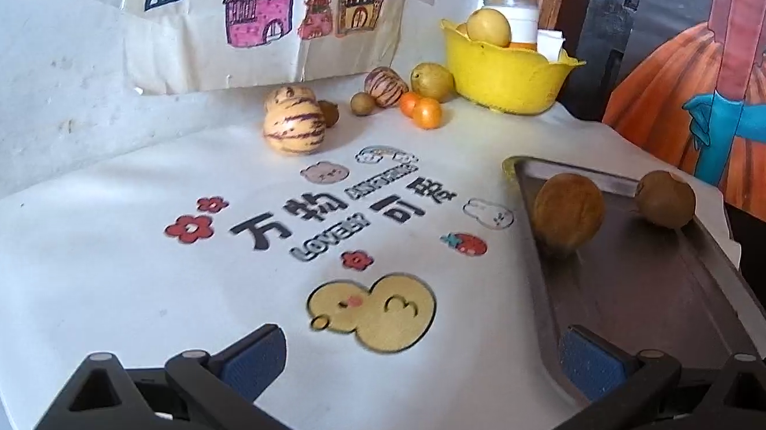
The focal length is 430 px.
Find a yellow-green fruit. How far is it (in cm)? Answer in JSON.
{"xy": [433, 80], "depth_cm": 52.9}
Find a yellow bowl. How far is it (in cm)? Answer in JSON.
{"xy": [512, 80], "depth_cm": 52.8}
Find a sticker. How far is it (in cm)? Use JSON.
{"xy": [390, 315], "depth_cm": 21.6}
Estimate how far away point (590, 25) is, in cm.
78.6
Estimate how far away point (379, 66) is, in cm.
53.8
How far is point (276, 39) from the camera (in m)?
0.370
